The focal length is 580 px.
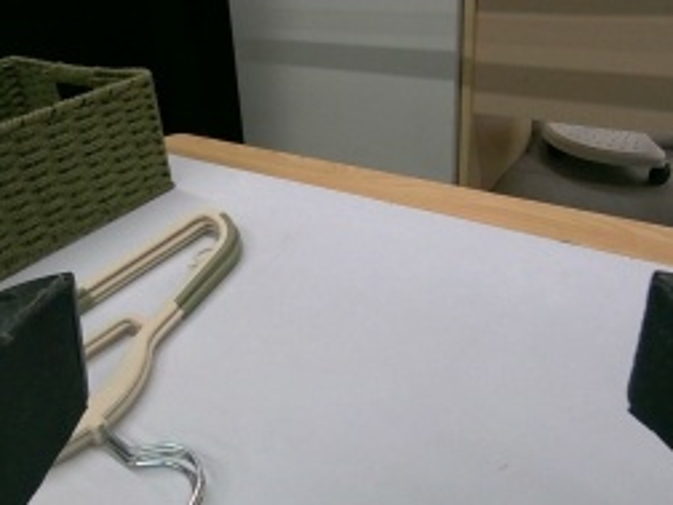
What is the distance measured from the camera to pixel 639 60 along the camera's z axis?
4.294 feet

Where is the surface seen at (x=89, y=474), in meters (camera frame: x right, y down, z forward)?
(-0.131, 0.117, 0.298)

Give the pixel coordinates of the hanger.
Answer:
[166,297]

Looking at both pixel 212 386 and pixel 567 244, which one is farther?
pixel 567 244

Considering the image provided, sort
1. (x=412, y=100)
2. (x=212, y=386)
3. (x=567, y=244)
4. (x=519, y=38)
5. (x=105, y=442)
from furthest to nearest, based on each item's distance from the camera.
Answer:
(x=412, y=100), (x=519, y=38), (x=567, y=244), (x=212, y=386), (x=105, y=442)

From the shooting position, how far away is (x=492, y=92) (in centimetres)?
152.5

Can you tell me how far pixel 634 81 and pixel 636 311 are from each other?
1.147 metres

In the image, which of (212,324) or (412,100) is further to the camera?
(412,100)

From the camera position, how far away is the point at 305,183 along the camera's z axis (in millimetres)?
620

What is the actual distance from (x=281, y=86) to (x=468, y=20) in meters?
0.624

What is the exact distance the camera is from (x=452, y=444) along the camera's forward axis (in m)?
0.301

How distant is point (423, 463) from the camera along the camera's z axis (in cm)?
29.2

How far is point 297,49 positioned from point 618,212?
3.404 ft

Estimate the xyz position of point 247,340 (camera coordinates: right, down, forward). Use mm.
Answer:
(-60, 59, 383)

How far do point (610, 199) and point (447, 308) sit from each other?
155.2cm

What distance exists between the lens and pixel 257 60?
183.4 cm

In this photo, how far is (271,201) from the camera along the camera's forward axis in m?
0.554

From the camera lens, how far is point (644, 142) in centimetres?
180.6
